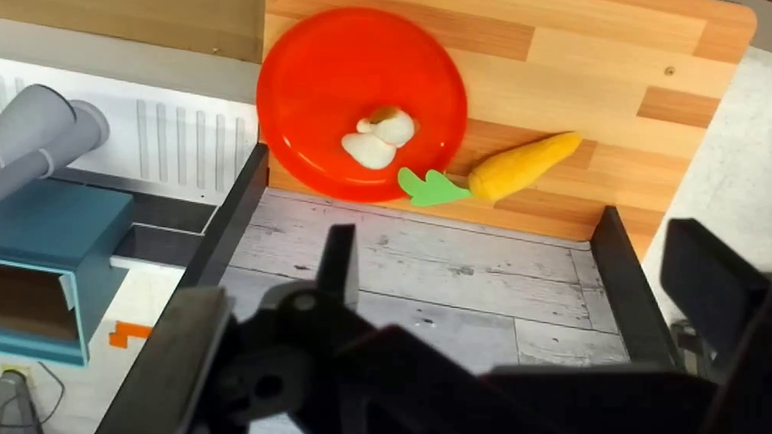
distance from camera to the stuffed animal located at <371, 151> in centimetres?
Roughly 48.8cm.
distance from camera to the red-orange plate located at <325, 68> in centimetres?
Roughly 48.7cm.
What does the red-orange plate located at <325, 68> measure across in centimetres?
Roughly 18.9cm.
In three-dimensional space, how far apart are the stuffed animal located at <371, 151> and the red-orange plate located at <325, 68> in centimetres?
Roughly 8.1cm.
